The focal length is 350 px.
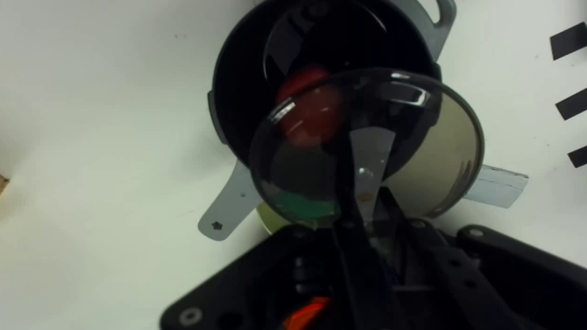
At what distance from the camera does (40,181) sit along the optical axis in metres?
0.317

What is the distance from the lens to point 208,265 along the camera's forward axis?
37.0 centimetres

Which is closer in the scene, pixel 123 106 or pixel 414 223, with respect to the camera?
pixel 414 223

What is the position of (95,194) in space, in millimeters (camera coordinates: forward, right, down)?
(323, -184, 27)

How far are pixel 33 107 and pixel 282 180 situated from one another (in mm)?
233

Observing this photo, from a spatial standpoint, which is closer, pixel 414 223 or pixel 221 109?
pixel 414 223

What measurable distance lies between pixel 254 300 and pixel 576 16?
27.9cm

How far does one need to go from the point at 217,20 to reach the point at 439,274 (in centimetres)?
21.7

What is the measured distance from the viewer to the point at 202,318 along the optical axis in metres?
0.084

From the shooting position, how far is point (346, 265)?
0.096m

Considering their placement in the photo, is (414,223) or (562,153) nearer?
(414,223)

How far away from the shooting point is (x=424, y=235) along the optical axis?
118mm

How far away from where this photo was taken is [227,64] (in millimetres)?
175

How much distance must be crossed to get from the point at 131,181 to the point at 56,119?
7.6 cm

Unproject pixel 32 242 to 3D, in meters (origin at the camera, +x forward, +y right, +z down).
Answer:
(0.358, -0.269, 0.080)

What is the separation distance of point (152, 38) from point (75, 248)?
0.807 ft

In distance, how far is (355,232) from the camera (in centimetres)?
12.1

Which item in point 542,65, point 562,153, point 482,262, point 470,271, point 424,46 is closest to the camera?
point 470,271

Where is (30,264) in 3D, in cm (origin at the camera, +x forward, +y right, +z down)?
(37.4, -28.3, 10.7)

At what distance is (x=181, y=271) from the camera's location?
376 mm

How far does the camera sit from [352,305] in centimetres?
7.9

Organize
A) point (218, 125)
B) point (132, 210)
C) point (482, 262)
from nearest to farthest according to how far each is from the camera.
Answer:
point (482, 262), point (218, 125), point (132, 210)

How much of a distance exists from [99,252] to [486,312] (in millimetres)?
383
